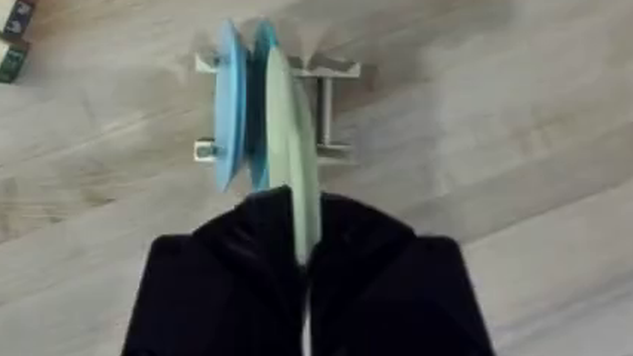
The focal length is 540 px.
In this image, the depth of the point at column 261, row 12 is roughly 42.3 cm.
The camera sees the point at column 572, row 39 at a depth of 44.7 cm.
The picture puts the point at column 33, row 324 at a depth of 42.6 cm.
Along the camera's viewing axis, the point at column 458, row 195 is 44.9 cm out.
In the real scene, the point at column 558, row 103 and the point at column 458, row 195 are separated by 11.1 cm, point to point.
In camera coordinates, the point at column 415, row 5 has a depth of 43.3 cm.
The vector from the point at column 261, row 12 to the point at column 415, row 5 has a length of 12.3 cm.
